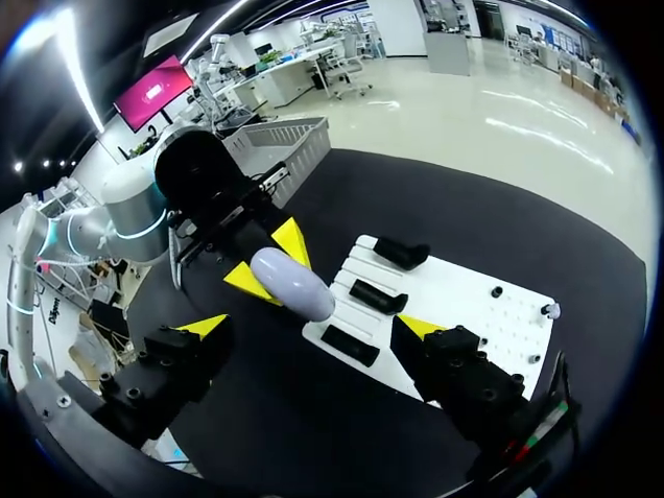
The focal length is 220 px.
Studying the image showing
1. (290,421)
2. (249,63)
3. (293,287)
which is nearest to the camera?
(293,287)

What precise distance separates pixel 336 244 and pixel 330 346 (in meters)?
0.142

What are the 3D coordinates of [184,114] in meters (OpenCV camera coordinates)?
(-3.221, -2.969, 3.376)

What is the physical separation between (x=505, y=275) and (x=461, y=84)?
332.4 centimetres

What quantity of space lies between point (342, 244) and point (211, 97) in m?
2.897

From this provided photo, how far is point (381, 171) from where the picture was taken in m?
0.372

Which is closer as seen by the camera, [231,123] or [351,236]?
[351,236]

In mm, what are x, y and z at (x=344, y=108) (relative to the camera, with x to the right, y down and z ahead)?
(172, -1740, 2336)

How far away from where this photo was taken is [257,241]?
0.525 feet

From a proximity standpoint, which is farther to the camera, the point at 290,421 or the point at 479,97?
the point at 479,97

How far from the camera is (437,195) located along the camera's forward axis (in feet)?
1.005

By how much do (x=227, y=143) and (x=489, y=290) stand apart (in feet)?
2.286

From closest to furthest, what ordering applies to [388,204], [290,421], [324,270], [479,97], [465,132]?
[290,421] → [324,270] → [388,204] → [465,132] → [479,97]

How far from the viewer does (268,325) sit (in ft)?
0.919

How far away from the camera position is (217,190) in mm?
178

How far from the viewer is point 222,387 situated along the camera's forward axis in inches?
9.56

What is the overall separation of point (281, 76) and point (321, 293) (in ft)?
13.083

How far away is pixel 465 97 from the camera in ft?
5.864

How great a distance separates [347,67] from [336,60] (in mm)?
297

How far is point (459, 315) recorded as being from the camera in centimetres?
20.8

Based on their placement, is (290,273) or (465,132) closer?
(290,273)

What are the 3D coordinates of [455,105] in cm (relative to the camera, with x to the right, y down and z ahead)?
(136.1, -151.1, 172.6)

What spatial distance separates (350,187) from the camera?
0.374 meters
